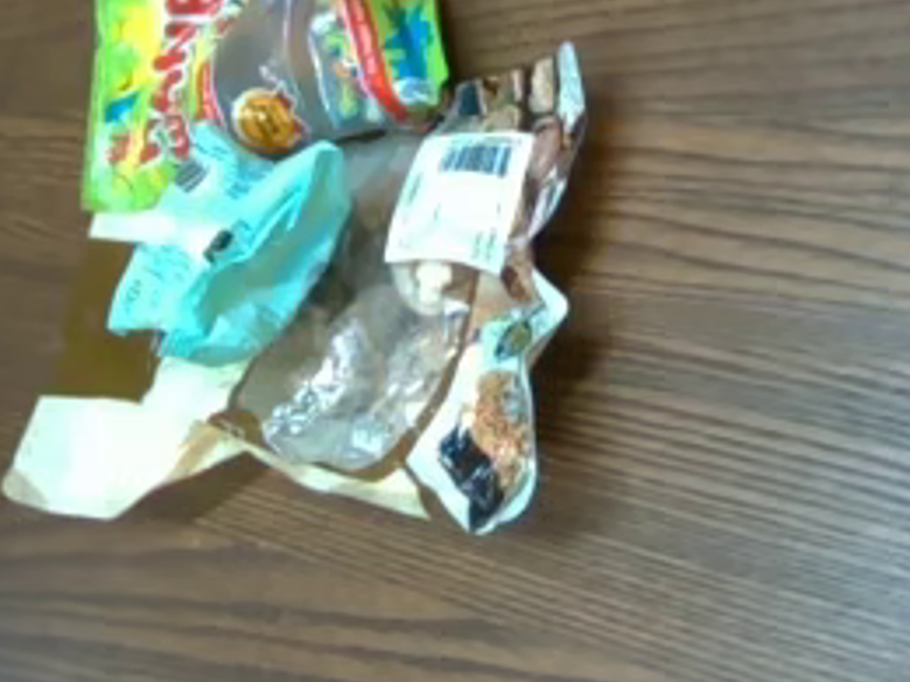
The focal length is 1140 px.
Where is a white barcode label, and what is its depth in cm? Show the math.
Location: (453, 208)
Endpoints: (404, 187), (518, 209)
Size in the image = sqrt((518 - 404)^2 + (209 - 187)^2) = 116 px
True size ≈ 3.8 cm
Distance = focal length * true size / size in the image = 1140 * 3.8 / 116 = 37.3 cm
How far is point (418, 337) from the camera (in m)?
0.344
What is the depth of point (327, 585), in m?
0.385
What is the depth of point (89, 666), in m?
0.437
